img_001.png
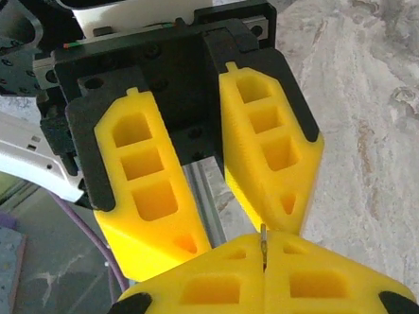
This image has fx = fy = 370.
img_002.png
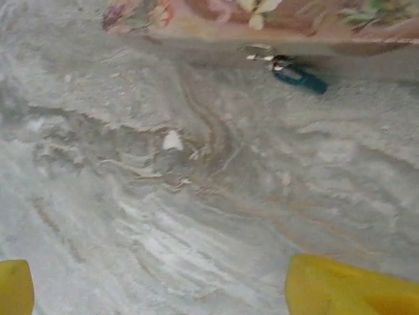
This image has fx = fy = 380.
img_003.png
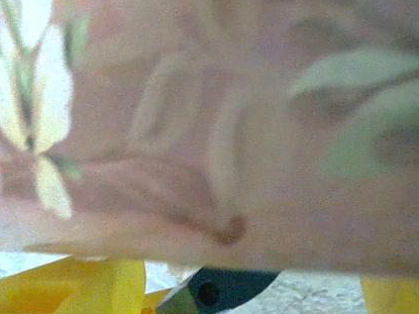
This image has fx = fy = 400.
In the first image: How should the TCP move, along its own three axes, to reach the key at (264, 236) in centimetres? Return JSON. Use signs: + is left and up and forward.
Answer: {"left_cm": 0.0, "up_cm": 0.8, "forward_cm": -0.3}
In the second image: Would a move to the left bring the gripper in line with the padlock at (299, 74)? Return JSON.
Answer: {"result": false}
